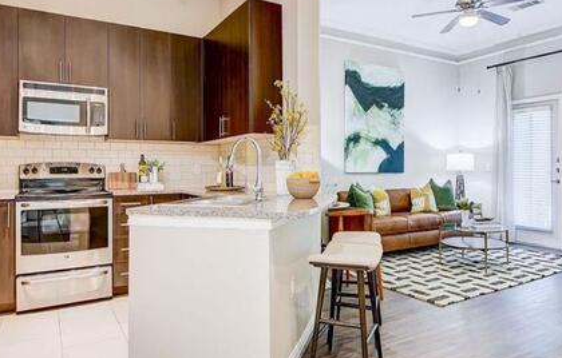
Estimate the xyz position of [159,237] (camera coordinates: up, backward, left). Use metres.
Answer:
(-0.30, -2.27, 0.62)

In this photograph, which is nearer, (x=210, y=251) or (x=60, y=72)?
(x=210, y=251)

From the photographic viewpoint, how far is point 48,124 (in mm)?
4012

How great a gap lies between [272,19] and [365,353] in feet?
8.82

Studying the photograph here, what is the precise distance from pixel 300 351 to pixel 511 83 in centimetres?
569

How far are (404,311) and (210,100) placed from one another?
276 centimetres

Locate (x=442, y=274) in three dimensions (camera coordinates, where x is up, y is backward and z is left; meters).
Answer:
(-1.05, -4.59, -1.78)

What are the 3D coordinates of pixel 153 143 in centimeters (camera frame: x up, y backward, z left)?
(38, -474, 136)

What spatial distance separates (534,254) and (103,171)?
5439 mm

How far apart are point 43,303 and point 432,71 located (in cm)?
635

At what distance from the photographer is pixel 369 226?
4756 mm

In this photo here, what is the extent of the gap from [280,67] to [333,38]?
285cm

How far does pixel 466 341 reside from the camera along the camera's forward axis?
9.41ft

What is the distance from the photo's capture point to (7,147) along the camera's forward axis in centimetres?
418

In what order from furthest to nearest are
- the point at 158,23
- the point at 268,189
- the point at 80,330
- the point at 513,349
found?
1. the point at 158,23
2. the point at 268,189
3. the point at 80,330
4. the point at 513,349

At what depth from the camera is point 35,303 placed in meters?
3.74

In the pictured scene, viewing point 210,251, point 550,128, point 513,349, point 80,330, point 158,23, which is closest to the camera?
point 210,251

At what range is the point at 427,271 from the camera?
4723 mm

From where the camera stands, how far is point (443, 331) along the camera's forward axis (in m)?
3.04

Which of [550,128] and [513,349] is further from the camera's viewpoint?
[550,128]

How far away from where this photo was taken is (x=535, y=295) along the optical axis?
3.79 m

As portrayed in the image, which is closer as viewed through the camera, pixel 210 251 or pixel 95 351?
pixel 210 251

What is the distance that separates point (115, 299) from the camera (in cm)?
404
